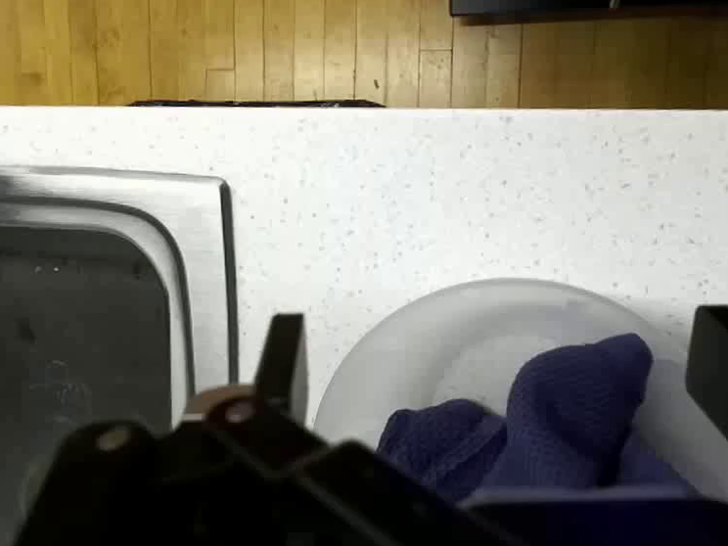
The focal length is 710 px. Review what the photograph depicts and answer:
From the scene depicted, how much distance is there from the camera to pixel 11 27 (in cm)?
155.1

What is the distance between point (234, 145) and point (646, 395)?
28.2 cm

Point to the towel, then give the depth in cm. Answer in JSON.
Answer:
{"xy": [573, 402], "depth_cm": 35.2}

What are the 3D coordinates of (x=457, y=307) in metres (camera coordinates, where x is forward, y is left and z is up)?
(0.384, -0.050, -0.019)

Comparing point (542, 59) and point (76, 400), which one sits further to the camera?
point (542, 59)

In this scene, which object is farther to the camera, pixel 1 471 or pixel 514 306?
pixel 1 471

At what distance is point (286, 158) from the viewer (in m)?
0.434

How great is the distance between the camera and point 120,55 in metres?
1.497

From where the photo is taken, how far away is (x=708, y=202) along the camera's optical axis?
0.376 m

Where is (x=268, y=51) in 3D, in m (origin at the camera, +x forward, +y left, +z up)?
(1.418, 0.190, 0.443)

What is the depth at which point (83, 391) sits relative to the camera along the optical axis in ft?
2.168

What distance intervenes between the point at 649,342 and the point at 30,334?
537mm

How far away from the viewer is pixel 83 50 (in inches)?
59.66

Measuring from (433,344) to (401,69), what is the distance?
3.424 feet

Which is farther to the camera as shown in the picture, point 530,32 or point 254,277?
point 530,32

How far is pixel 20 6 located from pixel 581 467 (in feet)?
5.300

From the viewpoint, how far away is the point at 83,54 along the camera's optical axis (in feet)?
4.977

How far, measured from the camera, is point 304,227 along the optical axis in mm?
438
